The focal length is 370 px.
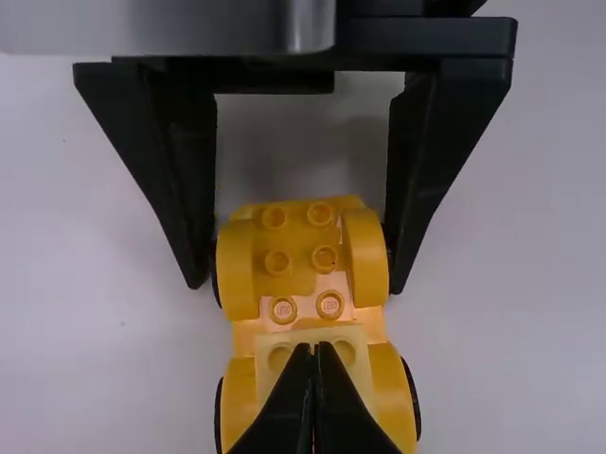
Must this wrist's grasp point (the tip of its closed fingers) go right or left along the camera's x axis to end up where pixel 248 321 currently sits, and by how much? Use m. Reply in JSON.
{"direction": "left", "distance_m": 0.021}

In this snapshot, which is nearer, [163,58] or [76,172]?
[163,58]

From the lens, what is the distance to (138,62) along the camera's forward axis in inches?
3.59

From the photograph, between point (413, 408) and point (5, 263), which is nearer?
point (413, 408)

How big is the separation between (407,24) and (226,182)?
0.098m

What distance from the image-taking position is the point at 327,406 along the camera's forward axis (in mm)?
63

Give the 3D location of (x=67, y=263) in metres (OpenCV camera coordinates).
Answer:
(-0.098, 0.013, 0.148)

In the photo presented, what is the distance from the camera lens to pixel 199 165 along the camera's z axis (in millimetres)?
128

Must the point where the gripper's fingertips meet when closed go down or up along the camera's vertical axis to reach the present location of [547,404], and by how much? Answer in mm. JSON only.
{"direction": "down", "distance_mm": 29}

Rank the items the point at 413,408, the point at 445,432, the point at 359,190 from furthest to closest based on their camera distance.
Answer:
the point at 359,190, the point at 445,432, the point at 413,408

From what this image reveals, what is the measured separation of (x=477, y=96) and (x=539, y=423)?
11.8 cm

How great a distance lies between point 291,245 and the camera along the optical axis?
12.5 centimetres

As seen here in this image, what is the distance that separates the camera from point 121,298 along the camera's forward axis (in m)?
0.144

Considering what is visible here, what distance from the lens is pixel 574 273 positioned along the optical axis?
0.149 meters

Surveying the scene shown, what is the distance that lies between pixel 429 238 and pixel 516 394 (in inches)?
2.58

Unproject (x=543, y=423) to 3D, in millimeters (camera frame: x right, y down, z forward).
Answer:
(84, 69, 132)

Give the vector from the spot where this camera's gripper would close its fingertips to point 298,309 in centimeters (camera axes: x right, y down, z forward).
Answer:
(-0.5, -0.9, 2.6)

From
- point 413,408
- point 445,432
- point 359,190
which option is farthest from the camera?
point 359,190

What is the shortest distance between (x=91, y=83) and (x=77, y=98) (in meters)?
0.098

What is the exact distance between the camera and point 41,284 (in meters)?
0.145

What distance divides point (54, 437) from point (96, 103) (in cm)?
11.6

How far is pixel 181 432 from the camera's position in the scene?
0.129 meters

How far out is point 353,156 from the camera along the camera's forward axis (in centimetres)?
16.4

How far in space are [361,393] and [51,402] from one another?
113 mm

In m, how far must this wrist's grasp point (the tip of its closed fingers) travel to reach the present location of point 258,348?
0.021

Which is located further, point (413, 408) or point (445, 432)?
point (445, 432)

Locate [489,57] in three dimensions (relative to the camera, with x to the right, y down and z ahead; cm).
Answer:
(4.3, -4.2, 8.8)
